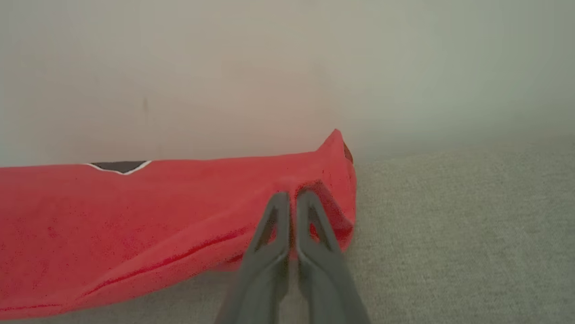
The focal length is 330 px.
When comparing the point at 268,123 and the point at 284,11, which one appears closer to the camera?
the point at 284,11

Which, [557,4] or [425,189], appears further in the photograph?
[557,4]

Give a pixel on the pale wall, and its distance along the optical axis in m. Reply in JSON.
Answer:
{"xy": [308, 26], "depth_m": 0.294}

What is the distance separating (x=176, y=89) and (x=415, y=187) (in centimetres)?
24.3

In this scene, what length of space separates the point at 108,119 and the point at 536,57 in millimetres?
424

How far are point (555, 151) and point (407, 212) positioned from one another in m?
0.12

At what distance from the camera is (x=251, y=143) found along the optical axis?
14.78 inches

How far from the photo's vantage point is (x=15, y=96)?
0.35 metres

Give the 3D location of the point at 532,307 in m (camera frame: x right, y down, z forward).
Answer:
(0.110, 0.064, 0.135)

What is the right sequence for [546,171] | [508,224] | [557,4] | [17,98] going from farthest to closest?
[17,98]
[557,4]
[546,171]
[508,224]

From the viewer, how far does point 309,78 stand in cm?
32.4

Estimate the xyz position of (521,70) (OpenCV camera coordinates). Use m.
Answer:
(0.222, -0.087, 0.309)

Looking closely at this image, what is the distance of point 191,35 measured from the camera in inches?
11.93

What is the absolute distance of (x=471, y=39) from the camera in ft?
0.96

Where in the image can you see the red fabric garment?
[77, 230]

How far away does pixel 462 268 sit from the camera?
0.512 ft

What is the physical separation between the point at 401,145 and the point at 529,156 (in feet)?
0.53

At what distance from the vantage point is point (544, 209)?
0.18m

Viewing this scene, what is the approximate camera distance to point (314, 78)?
324mm
